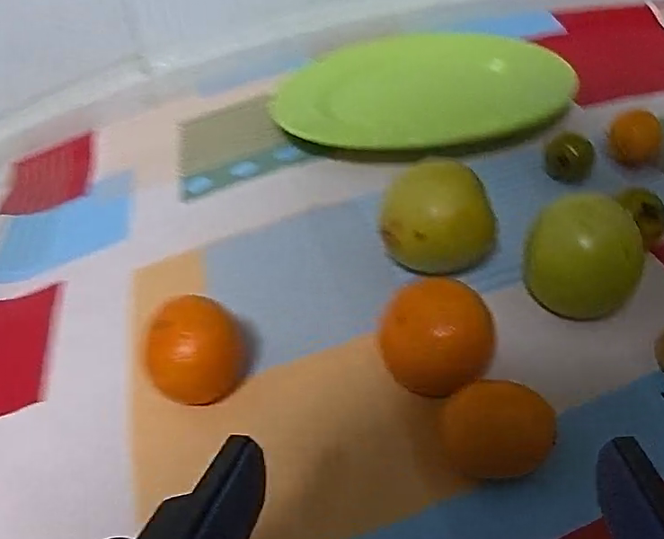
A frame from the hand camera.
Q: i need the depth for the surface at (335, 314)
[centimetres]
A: 23.4 centimetres.
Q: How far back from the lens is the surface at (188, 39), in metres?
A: 0.453 metres.
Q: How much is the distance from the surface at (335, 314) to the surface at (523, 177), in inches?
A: 5.4 inches.
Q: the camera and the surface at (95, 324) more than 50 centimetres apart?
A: No.
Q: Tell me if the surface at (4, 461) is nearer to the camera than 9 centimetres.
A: No.
